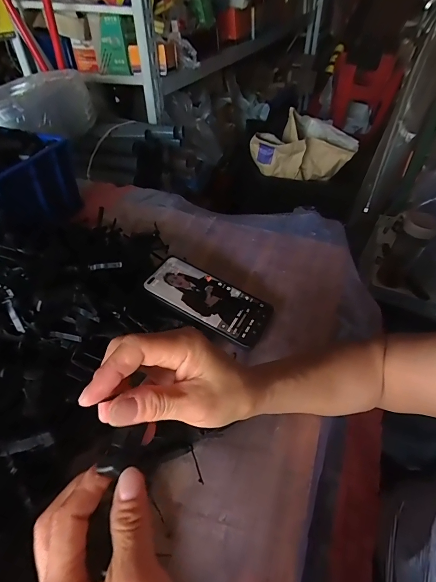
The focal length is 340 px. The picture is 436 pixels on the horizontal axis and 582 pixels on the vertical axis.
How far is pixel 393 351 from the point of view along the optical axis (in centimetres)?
34.1

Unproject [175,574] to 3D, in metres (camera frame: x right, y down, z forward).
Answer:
(-0.032, 0.214, 0.254)

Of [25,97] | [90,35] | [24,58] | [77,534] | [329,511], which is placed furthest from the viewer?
[24,58]

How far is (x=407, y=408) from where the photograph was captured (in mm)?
349

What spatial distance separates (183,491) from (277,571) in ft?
0.315

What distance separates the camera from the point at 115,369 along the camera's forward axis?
19.5cm

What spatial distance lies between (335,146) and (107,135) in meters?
0.776

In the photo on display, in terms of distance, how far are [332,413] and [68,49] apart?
123.8 centimetres

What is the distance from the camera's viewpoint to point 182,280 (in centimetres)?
44.9

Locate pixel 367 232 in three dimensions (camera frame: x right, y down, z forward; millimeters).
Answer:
(522, -203, 1179)

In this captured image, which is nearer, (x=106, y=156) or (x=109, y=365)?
(x=109, y=365)

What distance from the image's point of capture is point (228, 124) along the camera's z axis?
1392 millimetres

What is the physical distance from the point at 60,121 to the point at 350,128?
217.5 centimetres

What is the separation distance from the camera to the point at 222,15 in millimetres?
1214

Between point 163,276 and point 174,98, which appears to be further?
point 174,98

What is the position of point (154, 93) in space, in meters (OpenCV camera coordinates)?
(-0.180, -0.556, 0.952)

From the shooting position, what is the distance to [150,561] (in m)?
0.171

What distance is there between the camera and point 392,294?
0.773 m

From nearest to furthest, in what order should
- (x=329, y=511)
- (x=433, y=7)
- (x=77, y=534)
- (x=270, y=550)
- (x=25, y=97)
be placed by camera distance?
(x=77, y=534)
(x=270, y=550)
(x=329, y=511)
(x=25, y=97)
(x=433, y=7)

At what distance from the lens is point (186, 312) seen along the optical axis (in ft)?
1.372

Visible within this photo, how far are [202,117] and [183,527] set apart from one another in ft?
3.956

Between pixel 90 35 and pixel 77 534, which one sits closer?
pixel 77 534

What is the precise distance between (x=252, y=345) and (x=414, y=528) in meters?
0.267
